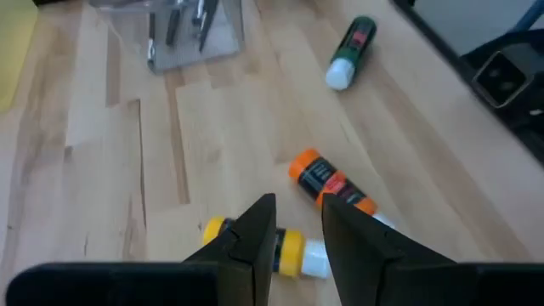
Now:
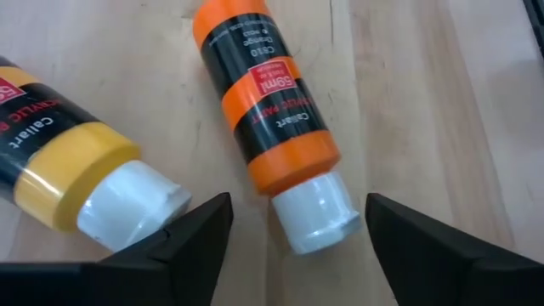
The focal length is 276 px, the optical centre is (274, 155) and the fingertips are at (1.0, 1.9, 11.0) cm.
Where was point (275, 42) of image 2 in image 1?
[328, 168]
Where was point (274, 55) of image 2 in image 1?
[331, 174]
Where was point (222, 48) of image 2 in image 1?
[308, 180]
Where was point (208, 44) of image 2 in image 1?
[301, 180]
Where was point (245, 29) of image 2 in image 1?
[314, 169]
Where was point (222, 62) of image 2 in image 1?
[310, 186]
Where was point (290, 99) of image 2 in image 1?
[346, 190]
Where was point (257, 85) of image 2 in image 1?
[330, 190]
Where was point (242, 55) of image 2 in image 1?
[318, 181]
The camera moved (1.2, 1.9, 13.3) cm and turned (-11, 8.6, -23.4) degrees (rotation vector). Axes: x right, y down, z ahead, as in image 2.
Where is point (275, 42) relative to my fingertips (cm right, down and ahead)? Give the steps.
Match in image 1: (328, 168)
Lens distortion: small
Corrected for the turn = (328, 168) rotated by (11, -8.6, 23.4) degrees = (288, 128)
Disparity in y = 128 - 42 = 86 px
Pixels from centre = 128 - 155 = -27 px
Depth = (focal length × move down - pixels from centre × move ahead) / disparity = (276 × 1.9 - (-27) × 13.3) / 86 = (524.4 - (-359.1)) / 86 = 883.5 / 86 = 10.3 cm
Right of the camera = (x - centre x) × depth / focal length = (275 - 274) × 10.3 / 276 = 0.0 cm
Down from the camera = (y - centre y) × depth / focal length = (42 - 155) × 10.3 / 276 = -4.2 cm
From the fingertips = (right, down, depth) - fingertips = (0.0, -4.2, 10.3) - (1.0, 1.9, 11.0) = (-1.0, -6.1, -0.7) cm
If I closed now, would that point be between the fingertips? no
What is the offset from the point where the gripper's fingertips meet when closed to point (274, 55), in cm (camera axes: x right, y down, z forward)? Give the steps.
Match in image 1: (331, 174)
Lens distortion: small
Corrected for the turn = (331, 174) rotated by (11, -8.6, 23.4) degrees = (288, 135)
Disparity in y = 135 - 55 = 80 px
Pixels from centre = 135 - 155 = -20 px
Depth = (focal length × move down - pixels from centre × move ahead) / disparity = (276 × 1.9 - (-20) × 13.3) / 80 = (524.4 - (-266)) / 80 = 790.4 / 80 = 9.9 cm
Right of the camera = (x - centre x) × depth / focal length = (274 - 274) × 9.9 / 276 = 0.0 cm
Down from the camera = (y - centre y) × depth / focal length = (55 - 155) × 9.9 / 276 = -3.6 cm
From the fingertips = (right, down, depth) - fingertips = (0.0, -3.6, 9.9) - (1.0, 1.9, 11.0) = (-1.0, -5.5, -1.1) cm
If I closed now, would that point be between the fingertips? no
